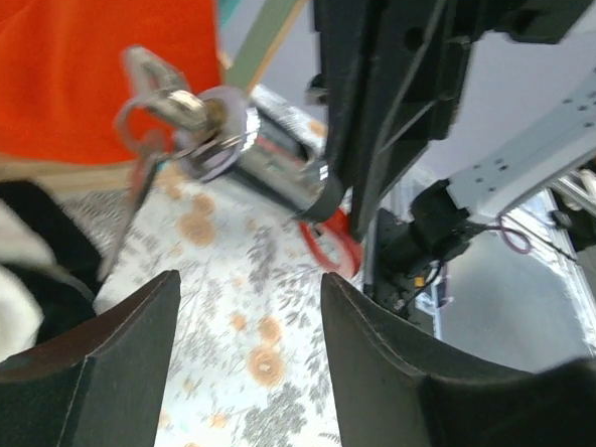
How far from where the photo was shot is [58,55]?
7.85 inches

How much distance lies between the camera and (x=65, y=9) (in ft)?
0.621

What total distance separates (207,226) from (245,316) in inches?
4.68

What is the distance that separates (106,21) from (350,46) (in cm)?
10.6

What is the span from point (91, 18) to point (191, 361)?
1.024 feet

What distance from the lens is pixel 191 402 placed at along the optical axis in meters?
0.379

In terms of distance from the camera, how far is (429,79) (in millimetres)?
196

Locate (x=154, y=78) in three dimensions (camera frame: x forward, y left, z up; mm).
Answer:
(97, 33, 34)

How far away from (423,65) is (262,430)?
34.7 centimetres

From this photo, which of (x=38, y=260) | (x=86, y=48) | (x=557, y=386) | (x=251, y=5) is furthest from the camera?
(x=251, y=5)

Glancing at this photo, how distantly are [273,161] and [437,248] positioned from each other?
507 mm

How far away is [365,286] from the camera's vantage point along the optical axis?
0.605 meters

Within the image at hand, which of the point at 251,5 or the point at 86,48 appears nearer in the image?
the point at 86,48

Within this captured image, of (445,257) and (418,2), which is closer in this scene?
(418,2)

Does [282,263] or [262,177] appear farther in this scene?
[282,263]

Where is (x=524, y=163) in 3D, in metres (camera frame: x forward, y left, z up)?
(0.498, -0.247, 0.066)

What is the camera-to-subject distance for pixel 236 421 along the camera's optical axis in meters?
0.393

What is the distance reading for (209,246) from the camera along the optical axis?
0.495 metres

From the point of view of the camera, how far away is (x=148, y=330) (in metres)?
0.104

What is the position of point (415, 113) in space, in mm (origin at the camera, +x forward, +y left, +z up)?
(199, -52, 49)

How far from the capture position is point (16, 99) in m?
0.209

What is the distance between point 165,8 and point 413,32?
0.331 feet

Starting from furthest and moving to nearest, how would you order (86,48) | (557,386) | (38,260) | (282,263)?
(282,263) → (38,260) → (86,48) → (557,386)
